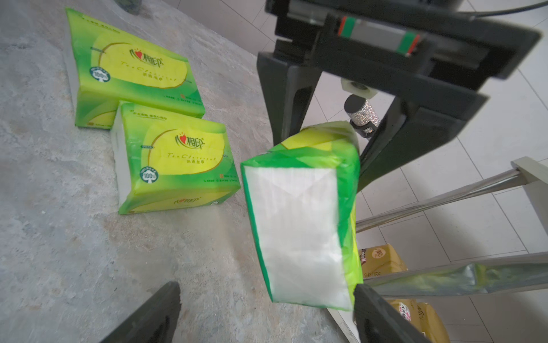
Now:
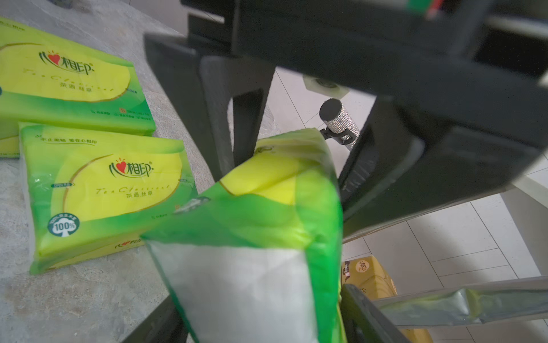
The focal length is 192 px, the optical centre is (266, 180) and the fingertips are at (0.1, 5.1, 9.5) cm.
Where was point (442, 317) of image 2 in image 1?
[451, 288]
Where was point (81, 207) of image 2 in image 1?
[159, 164]
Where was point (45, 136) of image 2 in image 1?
[136, 111]
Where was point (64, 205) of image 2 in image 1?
[149, 161]
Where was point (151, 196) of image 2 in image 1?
[203, 164]
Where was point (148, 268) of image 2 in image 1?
[194, 226]
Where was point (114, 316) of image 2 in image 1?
[171, 256]
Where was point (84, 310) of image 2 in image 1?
[151, 247]
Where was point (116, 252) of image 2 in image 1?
[172, 209]
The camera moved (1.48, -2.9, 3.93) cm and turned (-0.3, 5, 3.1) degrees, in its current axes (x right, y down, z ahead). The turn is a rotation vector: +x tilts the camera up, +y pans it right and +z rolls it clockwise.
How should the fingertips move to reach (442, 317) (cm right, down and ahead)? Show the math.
Same point in image 1: (451, 288)
Lens distortion: small
Corrected for the turn = (451, 288) rotated by (0.3, -5, -3.1) degrees = (426, 270)
Shift in y = 270 - 317 = -47 px
Pixels from centre = 270 - 180 = 90 px
Depth = (focal length * move down - pixels from centre * move ahead) / shift = (192 * (-2.9) - 90 * 3.93) / (-47) = (-556.8 - 353.7) / (-47) = -910.5 / (-47) = 19.4 cm
Right of the camera ~ 17.9 cm
Down from the camera ~ 12.9 cm
From the fingertips = (right, down, depth) - fingertips = (17.9, 12.9, 19.4) - (0.1, 5.1, 9.5) = (17.8, 7.8, 9.9) cm
Would the fingertips close on that exact spot? no
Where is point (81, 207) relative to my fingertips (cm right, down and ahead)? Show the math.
Same point in image 1: (159, 164)
Lens distortion: small
Corrected for the turn = (159, 164) rotated by (0.3, -5, -3.1) degrees = (135, 169)
Shift in x = 135 - 81 = 54 px
Pixels from centre = 135 - 266 = -131 px
Depth = (focal length * move right - pixels from centre * move ahead) / shift = (192 * 1.48 - (-131) * 3.93) / 54 = (284.16 - (-514.83)) / 54 = 798.99 / 54 = 14.8 cm
Right of the camera ~ -14.3 cm
Down from the camera ~ 1.9 cm
From the fingertips = (right, down, depth) - fingertips = (-14.3, 1.9, 14.8) - (0.1, 5.1, 9.5) = (-14.4, -3.2, 5.3) cm
Would the fingertips close on that exact spot? no
